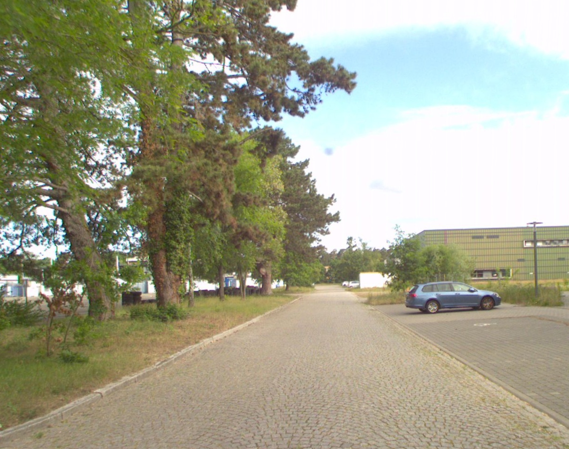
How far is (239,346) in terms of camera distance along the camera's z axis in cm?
1133

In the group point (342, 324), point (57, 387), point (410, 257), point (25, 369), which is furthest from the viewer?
point (410, 257)

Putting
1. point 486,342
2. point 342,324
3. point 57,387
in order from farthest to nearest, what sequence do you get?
point 342,324 > point 486,342 > point 57,387

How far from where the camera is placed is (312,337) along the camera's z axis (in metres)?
12.6

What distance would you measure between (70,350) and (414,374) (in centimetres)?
657

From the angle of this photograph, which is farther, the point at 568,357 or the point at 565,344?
the point at 565,344

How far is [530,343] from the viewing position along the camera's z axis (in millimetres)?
10271

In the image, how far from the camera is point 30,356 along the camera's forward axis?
379 inches

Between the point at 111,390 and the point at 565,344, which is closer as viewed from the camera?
the point at 111,390

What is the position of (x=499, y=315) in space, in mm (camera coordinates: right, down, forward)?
(8652, 3591, 17398)

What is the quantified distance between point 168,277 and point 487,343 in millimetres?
10728

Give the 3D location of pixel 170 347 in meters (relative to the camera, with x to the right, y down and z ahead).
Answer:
(-2.71, 2.93, 10.85)

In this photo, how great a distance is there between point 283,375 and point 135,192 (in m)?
6.75

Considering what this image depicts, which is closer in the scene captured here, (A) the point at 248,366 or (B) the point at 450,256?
(A) the point at 248,366

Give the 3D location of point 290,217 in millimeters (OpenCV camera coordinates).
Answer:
(675, -483, 43178)

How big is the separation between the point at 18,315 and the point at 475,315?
60.0ft

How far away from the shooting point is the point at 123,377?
7678 mm

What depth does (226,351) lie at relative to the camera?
35.0 ft

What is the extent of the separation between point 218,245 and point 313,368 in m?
18.3

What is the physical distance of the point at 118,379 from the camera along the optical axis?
7.55 metres

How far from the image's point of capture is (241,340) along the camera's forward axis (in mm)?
12364

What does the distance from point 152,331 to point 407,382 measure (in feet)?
25.7

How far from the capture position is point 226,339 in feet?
43.0
